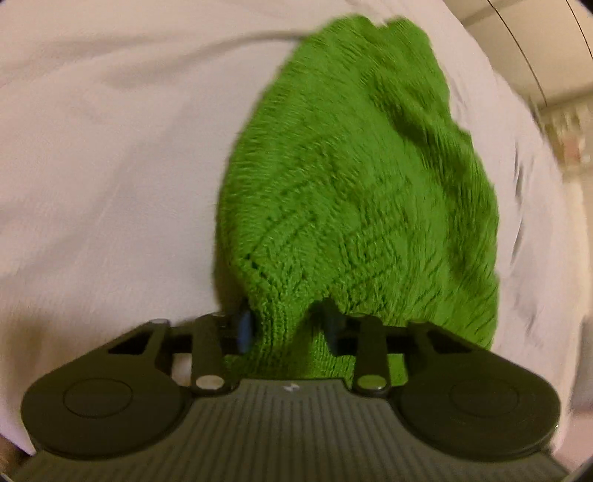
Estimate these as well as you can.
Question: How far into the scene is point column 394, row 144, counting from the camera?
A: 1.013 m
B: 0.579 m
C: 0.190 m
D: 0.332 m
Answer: C

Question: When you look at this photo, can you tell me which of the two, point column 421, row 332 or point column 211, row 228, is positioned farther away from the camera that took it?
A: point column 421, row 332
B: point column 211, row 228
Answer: B

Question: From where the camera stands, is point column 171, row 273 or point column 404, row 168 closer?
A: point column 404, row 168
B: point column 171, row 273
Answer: B

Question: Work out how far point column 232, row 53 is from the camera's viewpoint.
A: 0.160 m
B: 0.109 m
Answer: A

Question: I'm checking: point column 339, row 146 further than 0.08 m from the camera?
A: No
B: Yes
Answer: B

